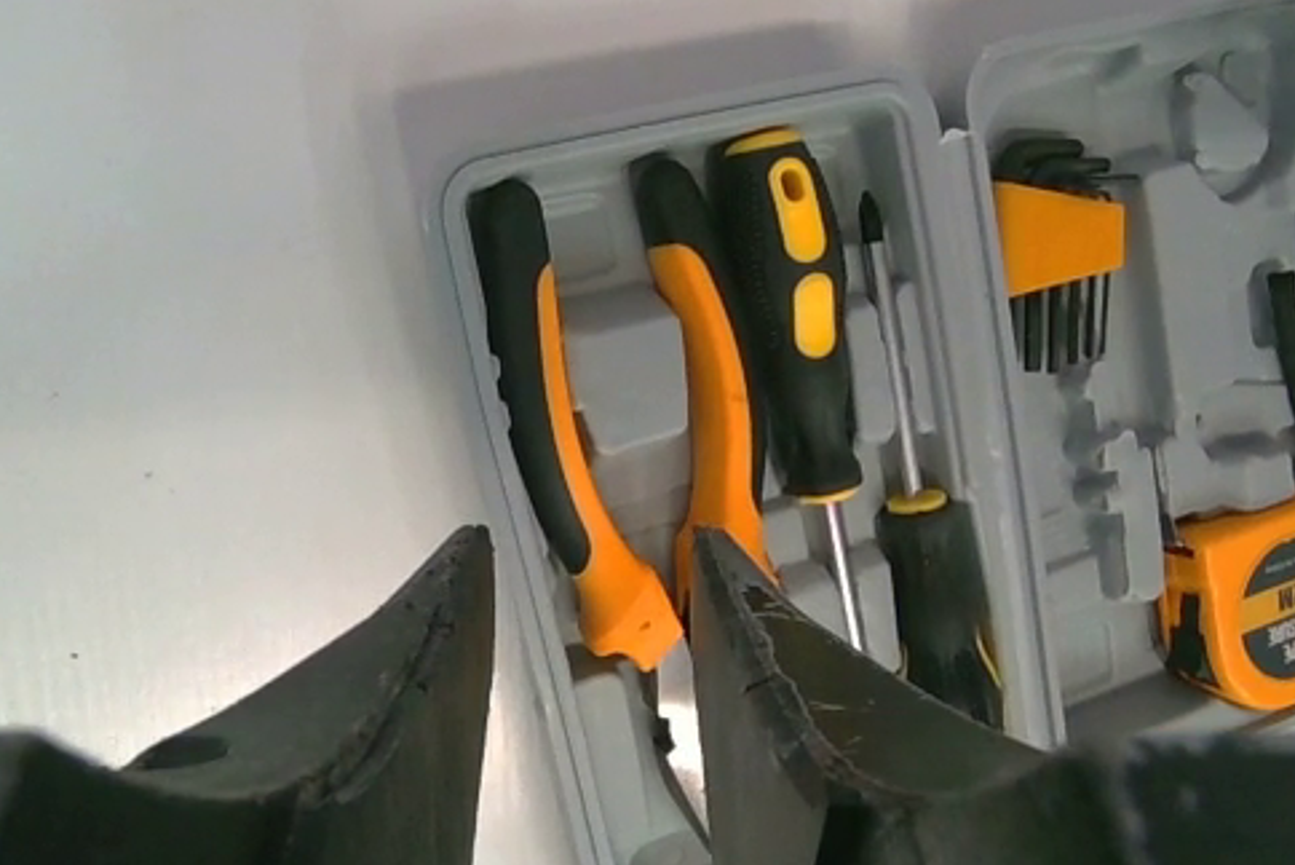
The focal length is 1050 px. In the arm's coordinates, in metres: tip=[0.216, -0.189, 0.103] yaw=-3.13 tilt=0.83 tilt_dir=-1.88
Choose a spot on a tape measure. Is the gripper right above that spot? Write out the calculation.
Tape measure: at (1272, 601)
Going straight down, the gripper lands at: (484, 487)
Gap right in the image ≈ 0.218 m
Gap up in the image ≈ -0.045 m
Image right, in the arm's axes = (cos(yaw), sin(yaw)) = (cos(-3.13), sin(-3.13)) = (-1.000, -0.012)
Image up, in the arm's axes = (-sin(yaw), cos(yaw)) = (0.012, -1.000)
Move = gap right × image right + gap up × image up = 0.218 × (-1.000, -0.012) + (-0.045) × (0.012, -1.000) = (-0.219, 0.042) m
New position = tip + move = (0.216, -0.189) + (-0.219, 0.042) = (-0.003, -0.147) m
Length of the move = √((-0.219)² + 0.042²) = 0.223 m
Lined up (within 0.02 m)? 0.223 ≥ 0.02, so no
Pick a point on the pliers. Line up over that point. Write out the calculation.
Pliers: at (547, 427)
Going straight down, the gripper lands at: (484, 487)
Gap right in the image ≈ 0.013 m
Gap up in the image ≈ 0.013 m
Image right, in the arm's axes = (cos(yaw), sin(yaw)) = (cos(-3.13), sin(-3.13)) = (-1.000, -0.012)
Image up, in the arm's axes = (-sin(yaw), cos(yaw)) = (0.012, -1.000)
Move = gap right × image right + gap up × image up = 0.013 × (-1.000, -0.012) + 0.013 × (0.012, -1.000) = (-0.013, -0.013) m
New position = tip + move = (0.216, -0.189) + (-0.013, -0.013) = (0.203, -0.202) m
Length of the move = √((-0.013)² + (-0.013)²) = 0.018 m
Lined up to begin with (within 0.02 m)? 0.018 < 0.02, so yes
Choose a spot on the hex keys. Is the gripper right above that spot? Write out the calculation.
Hex keys: at (1052, 239)
Going straight down, the gripper lands at: (484, 487)
Gap right in the image ≈ 0.149 m
Gap up in the image ≈ 0.053 m
Image right, in the arm's axes = (cos(yaw), sin(yaw)) = (cos(-3.13), sin(-3.13)) = (-1.000, -0.012)
Image up, in the arm's axes = (-sin(yaw), cos(yaw)) = (0.012, -1.000)
Move = gap right × image right + gap up × image up = 0.149 × (-1.000, -0.012) + 0.053 × (0.012, -1.000) = (-0.148, -0.055) m
New position = tip + move = (0.216, -0.189) + (-0.148, -0.055) = (0.068, -0.244) m
Length of the move = √((-0.148)² + (-0.055)²) = 0.158 m
Lined up (within 0.02 m)? 0.158 ≥ 0.02, so no
